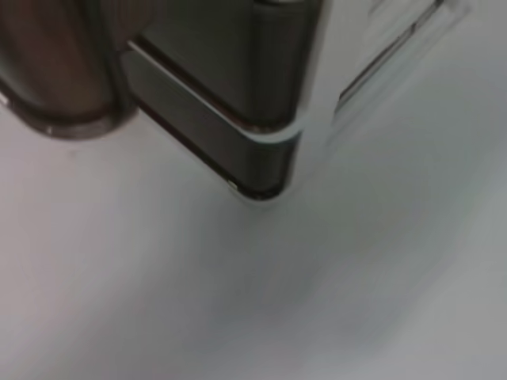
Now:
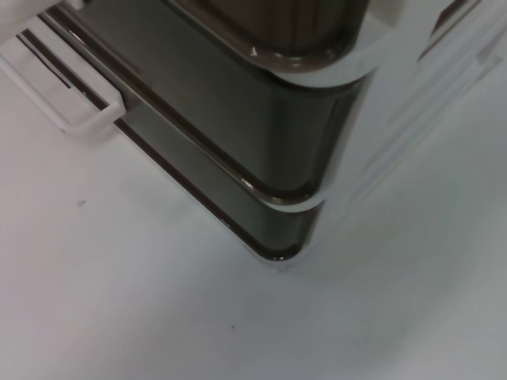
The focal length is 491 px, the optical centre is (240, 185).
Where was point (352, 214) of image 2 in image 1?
[330, 157]
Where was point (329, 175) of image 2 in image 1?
[303, 102]
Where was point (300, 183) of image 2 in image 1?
[276, 110]
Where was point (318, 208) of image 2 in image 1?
[295, 140]
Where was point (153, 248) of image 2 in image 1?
[141, 193]
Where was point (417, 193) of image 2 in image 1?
[391, 137]
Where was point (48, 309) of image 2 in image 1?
[43, 251]
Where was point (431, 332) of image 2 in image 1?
[404, 265]
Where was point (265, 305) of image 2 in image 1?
[249, 244]
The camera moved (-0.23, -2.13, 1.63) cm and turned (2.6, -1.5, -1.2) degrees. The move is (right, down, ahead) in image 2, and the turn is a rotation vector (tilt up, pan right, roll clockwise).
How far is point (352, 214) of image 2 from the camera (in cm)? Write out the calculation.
In image 1: (330, 157)
Lens distortion: small
Corrected for the turn = (330, 157) rotated by (-2.6, 1.5, 1.2) degrees = (344, 181)
Shift in y = 181 - 214 = -33 px
Pixels from centre = 181 - 185 = -4 px
Depth = (focal length * move down - pixels from centre * move ahead) / shift = (491 * (-2.13) - (-4) * 1.63) / (-33) = (-1045.83 - (-6.52)) / (-33) = -1039.31 / (-33) = 31.5 cm
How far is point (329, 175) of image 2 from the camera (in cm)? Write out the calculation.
In image 1: (303, 102)
Lens distortion: small
Corrected for the turn = (303, 102) rotated by (-2.6, 1.5, 1.2) degrees = (317, 126)
Shift in y = 126 - 175 = -49 px
Pixels from centre = 126 - 185 = -59 px
Depth = (focal length * move down - pixels from centre * move ahead) / shift = (491 * (-2.13) - (-59) * 1.63) / (-49) = (-1045.83 - (-96.17)) / (-49) = -949.66 / (-49) = 19.4 cm
